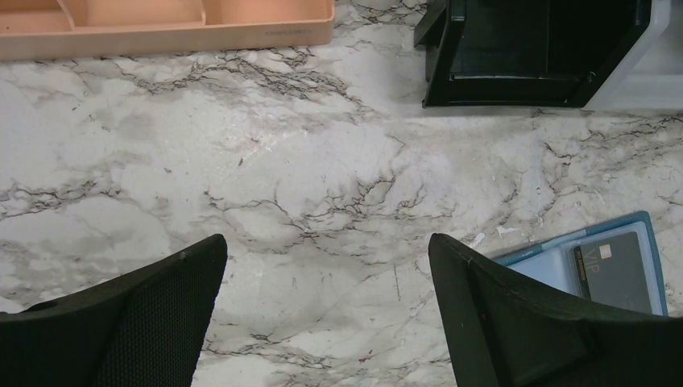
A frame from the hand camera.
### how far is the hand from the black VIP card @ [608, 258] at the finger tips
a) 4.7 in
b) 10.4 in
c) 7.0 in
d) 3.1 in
b

